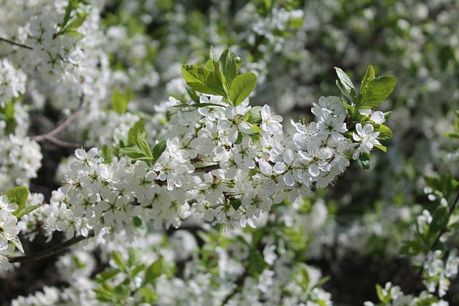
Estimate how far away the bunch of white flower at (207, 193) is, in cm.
118.6
